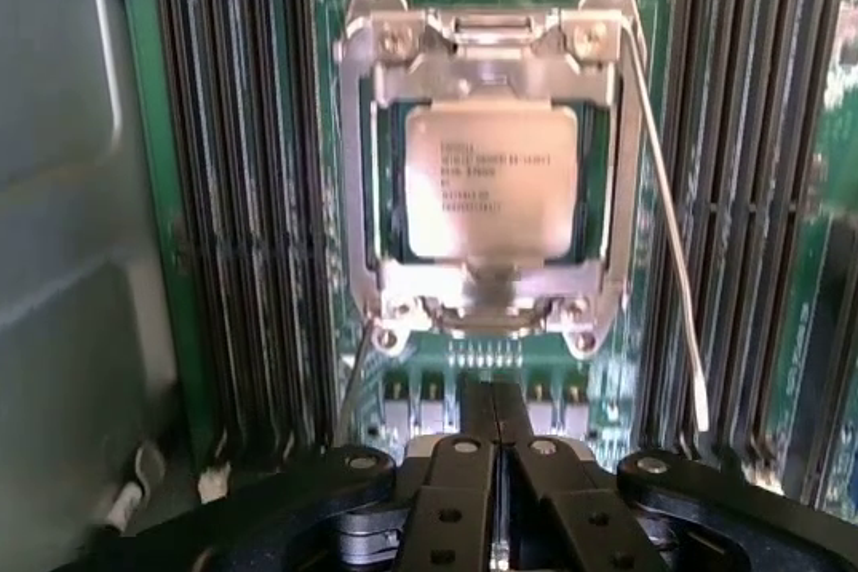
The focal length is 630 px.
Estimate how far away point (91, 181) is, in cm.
14.8
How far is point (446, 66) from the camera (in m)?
0.150
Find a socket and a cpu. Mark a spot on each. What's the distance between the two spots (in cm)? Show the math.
Socket: at (363, 218), depth: about 16.8 cm
Cpu: at (483, 179), depth: about 15.6 cm
Gap across the image: about 3.2 cm
Depth gap = 16.8 - 15.6 = 1.2 cm
Distance = sqrt(gap across the image^2 + depth gap^2) = sqrt(3.2^2 + 1.2^2) = 3.4 cm
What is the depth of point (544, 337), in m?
0.178
